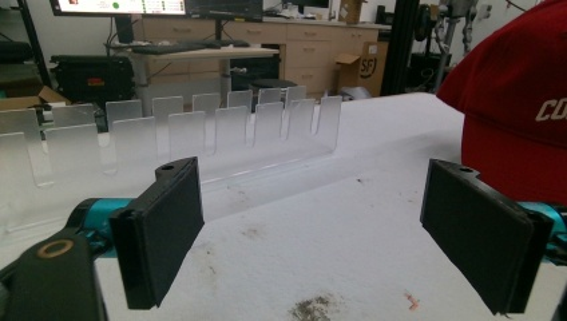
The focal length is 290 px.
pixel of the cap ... x=515, y=87
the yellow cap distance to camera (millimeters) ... no yellow cap in view
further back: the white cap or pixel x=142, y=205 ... no white cap in view
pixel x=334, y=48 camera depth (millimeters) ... 3152
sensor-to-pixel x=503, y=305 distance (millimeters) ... 67
